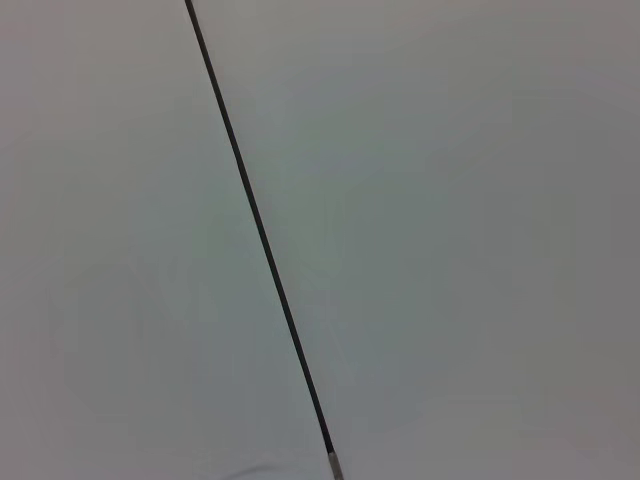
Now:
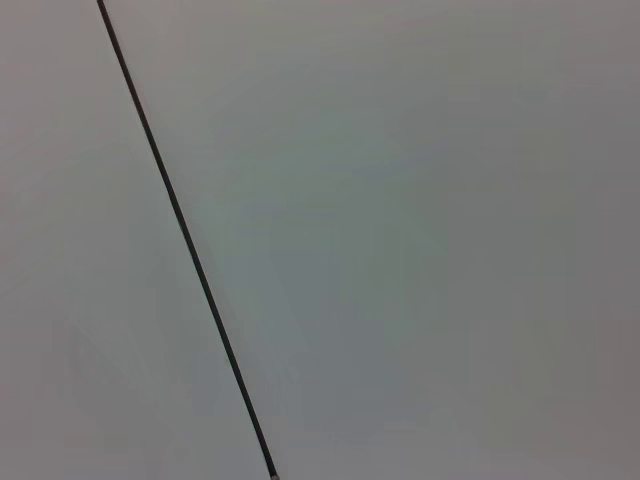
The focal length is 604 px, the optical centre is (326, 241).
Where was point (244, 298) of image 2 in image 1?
[308, 270]
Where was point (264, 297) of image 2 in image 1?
[328, 270]
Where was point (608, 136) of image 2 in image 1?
out of view
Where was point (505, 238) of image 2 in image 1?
[587, 221]
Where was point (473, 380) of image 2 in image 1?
[544, 369]
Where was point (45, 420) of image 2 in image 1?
[107, 380]
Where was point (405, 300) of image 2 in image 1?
[475, 281]
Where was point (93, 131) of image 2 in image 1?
[163, 93]
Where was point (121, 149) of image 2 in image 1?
[190, 113]
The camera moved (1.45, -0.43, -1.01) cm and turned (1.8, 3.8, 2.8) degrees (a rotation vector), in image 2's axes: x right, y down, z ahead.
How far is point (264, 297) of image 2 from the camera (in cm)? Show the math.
In image 1: (328, 270)
Lens distortion: small
With the camera's turn undone = (328, 270) rotated by (-1.8, -3.8, -2.8) degrees = (290, 290)
Parallax in x = 290 - 264 = 26 px
Pixels from centre = 290 - 326 = -36 px
Depth = (focal length * move right - pixels from centre * move ahead) / parallax = (604 * 1.45 - (-36) * (-1.01)) / 26 = (875.8 - 36.36) / 26 = 839.44 / 26 = 32.3 cm
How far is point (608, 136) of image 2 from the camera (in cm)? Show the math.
In image 1: out of view, so can't triangulate
Depth ~ 33.6 cm
